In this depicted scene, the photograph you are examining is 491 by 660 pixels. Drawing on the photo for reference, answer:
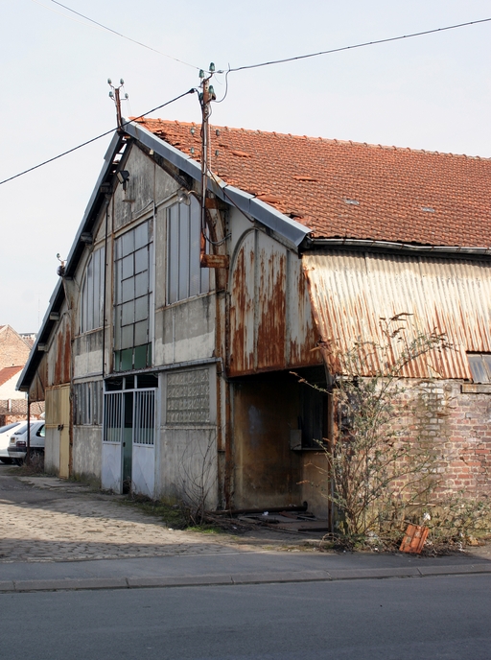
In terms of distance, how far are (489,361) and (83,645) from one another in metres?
8.55

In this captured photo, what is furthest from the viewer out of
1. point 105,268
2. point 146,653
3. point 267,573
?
point 105,268

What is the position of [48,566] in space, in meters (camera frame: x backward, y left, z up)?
(-10.26, 2.36, -2.83)

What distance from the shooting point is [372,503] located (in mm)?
11828

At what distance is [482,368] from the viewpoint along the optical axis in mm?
13055

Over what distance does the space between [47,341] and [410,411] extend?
1838 centimetres

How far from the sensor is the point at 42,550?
11562mm

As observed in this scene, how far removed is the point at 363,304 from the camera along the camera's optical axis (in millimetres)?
12562

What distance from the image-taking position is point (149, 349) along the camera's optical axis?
1919cm

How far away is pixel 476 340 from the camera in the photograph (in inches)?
517

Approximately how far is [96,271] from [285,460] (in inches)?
398

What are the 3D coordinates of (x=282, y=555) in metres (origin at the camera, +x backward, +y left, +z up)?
(-11.18, -0.48, -2.95)

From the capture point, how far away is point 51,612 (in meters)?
7.80

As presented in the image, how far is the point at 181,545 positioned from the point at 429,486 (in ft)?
11.9

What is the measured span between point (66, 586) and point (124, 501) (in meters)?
9.37

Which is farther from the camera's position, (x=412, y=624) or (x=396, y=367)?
(x=396, y=367)

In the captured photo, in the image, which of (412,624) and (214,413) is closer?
(412,624)

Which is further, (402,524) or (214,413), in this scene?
(214,413)

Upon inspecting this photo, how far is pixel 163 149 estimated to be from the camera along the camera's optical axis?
691 inches

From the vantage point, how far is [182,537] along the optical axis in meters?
13.0

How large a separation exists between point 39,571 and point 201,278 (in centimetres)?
776

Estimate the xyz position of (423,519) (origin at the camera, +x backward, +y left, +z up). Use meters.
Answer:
(-12.08, -2.51, -2.67)

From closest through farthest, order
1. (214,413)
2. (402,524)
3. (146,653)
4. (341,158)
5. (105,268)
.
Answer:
(146,653) < (402,524) < (214,413) < (341,158) < (105,268)
